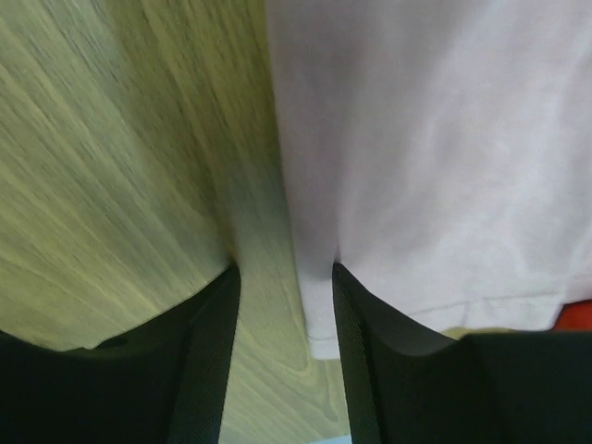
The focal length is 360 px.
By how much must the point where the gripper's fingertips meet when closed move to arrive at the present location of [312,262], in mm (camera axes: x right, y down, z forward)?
(12, -4, 3)

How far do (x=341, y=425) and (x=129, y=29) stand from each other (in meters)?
0.37

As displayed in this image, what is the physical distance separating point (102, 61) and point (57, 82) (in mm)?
13

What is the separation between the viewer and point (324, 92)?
9.8 cm

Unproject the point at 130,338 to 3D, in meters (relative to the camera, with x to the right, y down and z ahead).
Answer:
(-0.036, 0.025, 0.078)

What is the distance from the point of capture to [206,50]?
0.09m

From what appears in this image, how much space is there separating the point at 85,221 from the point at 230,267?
0.05 m

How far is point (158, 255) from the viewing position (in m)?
0.14

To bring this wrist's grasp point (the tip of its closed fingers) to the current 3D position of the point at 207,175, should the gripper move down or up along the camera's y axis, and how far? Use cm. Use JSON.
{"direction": "up", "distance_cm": 3.5}

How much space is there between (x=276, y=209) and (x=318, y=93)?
44mm

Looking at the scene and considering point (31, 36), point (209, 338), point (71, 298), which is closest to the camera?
point (31, 36)

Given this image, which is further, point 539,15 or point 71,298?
point 71,298

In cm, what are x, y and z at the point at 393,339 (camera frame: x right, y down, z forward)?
(1.9, 2.4, 7.4)

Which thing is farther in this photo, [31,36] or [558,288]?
[558,288]

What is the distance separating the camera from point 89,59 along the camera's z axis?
0.08 m

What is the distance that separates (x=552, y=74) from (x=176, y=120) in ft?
0.35

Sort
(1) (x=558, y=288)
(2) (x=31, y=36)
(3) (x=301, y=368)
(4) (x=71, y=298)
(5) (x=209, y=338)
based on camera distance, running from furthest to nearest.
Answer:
(3) (x=301, y=368)
(1) (x=558, y=288)
(4) (x=71, y=298)
(5) (x=209, y=338)
(2) (x=31, y=36)

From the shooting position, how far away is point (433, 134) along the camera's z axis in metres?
0.11

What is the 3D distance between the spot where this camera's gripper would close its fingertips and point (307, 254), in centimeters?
1.2

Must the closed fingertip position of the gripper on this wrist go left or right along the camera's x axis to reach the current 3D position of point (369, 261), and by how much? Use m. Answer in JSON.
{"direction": "right", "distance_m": 0.036}

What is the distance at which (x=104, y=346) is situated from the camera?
7.3cm

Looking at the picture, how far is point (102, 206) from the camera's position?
11.6 cm

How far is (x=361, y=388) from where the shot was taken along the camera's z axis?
0.08 metres

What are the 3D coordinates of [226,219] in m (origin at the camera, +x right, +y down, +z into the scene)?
(-0.025, -0.001, 0.128)

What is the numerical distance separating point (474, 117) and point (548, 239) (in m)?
0.09

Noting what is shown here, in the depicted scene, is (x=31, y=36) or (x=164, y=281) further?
(x=164, y=281)

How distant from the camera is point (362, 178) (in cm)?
12.2
